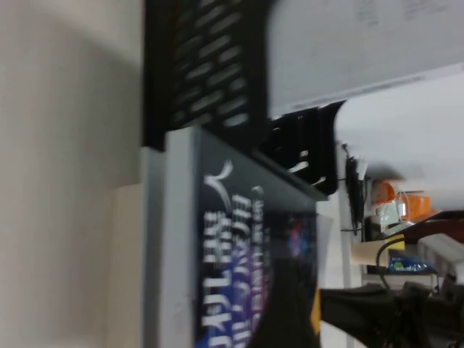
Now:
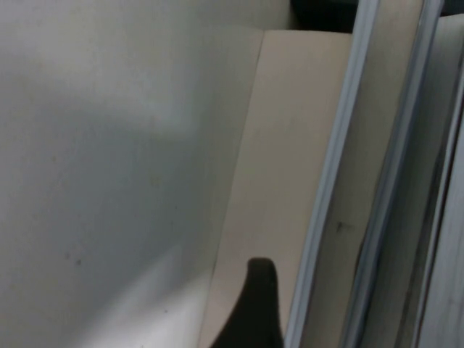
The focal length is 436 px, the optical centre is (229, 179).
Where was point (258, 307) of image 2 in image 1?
on the gripper
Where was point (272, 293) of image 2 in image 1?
on the gripper
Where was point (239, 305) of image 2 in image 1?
on the gripper
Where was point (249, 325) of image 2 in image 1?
on the gripper
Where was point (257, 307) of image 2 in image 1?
on the gripper
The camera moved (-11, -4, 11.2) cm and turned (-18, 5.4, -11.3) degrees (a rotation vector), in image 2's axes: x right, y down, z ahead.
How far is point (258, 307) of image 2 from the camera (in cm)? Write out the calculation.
Same point in image 1: it moves with the camera, so can't triangulate
Depth by eye ≈ 8.5 cm
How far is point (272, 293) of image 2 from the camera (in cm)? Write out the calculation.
Same point in image 1: it moves with the camera, so can't triangulate
Depth by eye ≈ 9.1 cm
